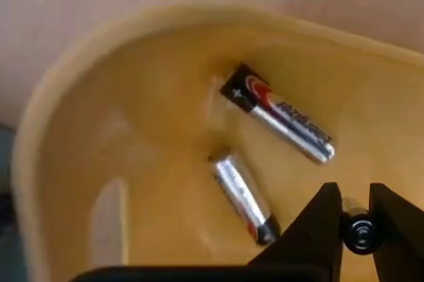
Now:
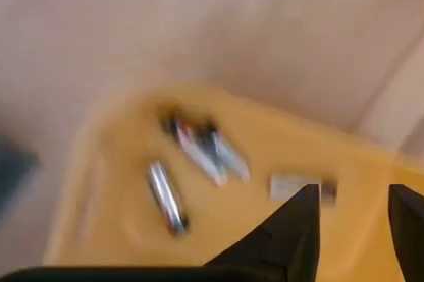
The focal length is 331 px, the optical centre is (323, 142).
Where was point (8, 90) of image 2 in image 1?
[9, 67]
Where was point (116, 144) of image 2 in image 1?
[166, 129]
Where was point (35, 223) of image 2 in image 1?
[97, 232]
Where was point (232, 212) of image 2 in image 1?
hidden
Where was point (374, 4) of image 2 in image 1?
out of view
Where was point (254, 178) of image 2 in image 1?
[363, 160]
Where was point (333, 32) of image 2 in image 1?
out of view
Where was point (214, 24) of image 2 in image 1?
out of view
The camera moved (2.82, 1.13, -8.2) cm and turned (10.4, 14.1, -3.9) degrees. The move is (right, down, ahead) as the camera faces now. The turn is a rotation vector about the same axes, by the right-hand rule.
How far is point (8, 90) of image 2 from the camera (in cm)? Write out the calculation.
In image 1: (9, 67)
Lens distortion: too large to triangulate
Depth: about 17.4 cm
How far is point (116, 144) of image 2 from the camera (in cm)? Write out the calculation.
In image 1: (166, 129)
Lens distortion: small
Corrected for the turn = (166, 129) rotated by (-10.4, -14.1, 3.9) degrees = (48, 177)
Shift in x = 48 - 116 = -68 px
Pixels from centre = 48 - 323 = -275 px
Depth = (focal length * move right - pixels from centre * move ahead) / shift = (331 * 2.82 - (-275) * (-8.2)) / (-68) = (933.42 - 2255) / (-68) = -1321.58 / (-68) = 19.4 cm
